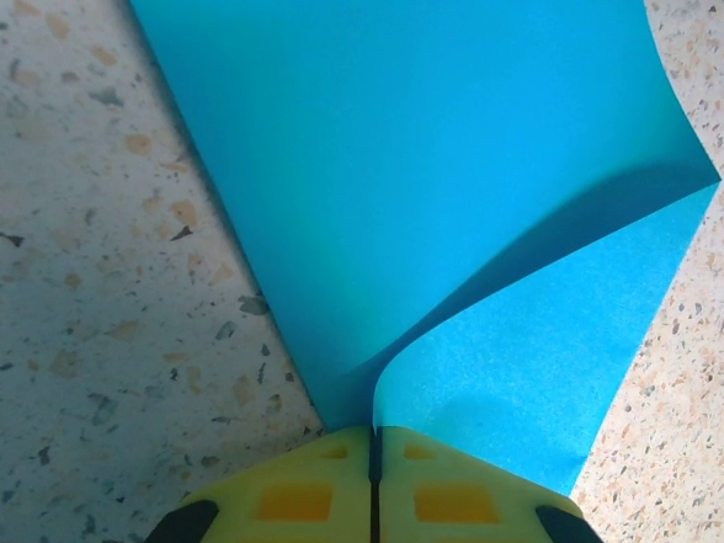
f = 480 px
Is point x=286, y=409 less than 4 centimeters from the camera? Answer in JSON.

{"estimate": false}

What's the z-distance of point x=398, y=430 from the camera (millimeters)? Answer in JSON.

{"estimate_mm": 85}

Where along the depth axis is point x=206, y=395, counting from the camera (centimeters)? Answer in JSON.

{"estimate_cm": 7.9}

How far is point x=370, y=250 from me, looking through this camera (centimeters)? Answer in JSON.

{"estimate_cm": 8.5}

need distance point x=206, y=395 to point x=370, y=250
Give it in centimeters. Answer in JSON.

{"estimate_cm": 3.7}

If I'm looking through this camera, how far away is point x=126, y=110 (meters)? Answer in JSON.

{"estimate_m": 0.067}

